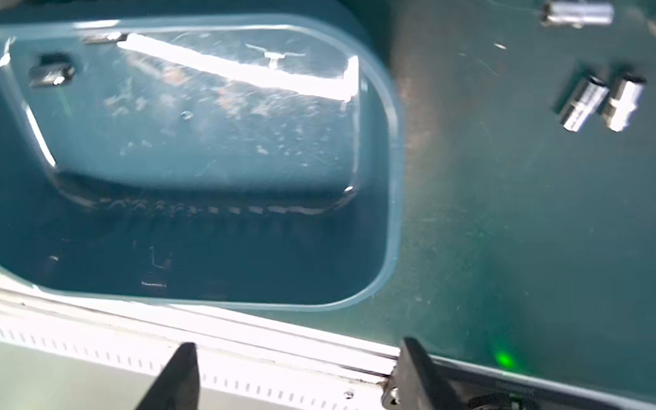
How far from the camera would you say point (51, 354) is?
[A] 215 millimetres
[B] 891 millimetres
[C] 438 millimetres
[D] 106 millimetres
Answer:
[C] 438 millimetres
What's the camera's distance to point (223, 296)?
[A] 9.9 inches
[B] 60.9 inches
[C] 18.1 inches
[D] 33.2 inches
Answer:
[A] 9.9 inches
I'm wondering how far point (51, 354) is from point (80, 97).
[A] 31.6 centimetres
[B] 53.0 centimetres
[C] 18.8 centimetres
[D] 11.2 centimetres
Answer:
[A] 31.6 centimetres
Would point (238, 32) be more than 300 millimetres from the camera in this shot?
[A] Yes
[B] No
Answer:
[B] No
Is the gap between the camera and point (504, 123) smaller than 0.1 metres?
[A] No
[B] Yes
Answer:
[A] No
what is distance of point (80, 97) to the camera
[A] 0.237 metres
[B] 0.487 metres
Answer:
[A] 0.237 metres
